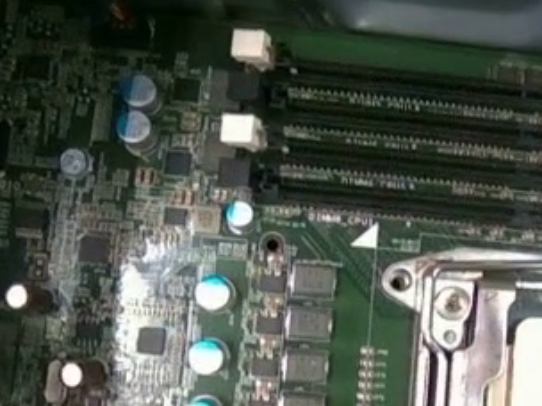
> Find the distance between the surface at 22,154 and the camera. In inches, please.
That's 7.3 inches.
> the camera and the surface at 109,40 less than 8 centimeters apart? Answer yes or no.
No.
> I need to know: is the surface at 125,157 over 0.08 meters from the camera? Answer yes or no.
Yes.
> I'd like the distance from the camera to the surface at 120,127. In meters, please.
Maybe 0.178 meters.
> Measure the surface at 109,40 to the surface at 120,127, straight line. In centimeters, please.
About 2.7 centimeters, straight-line.
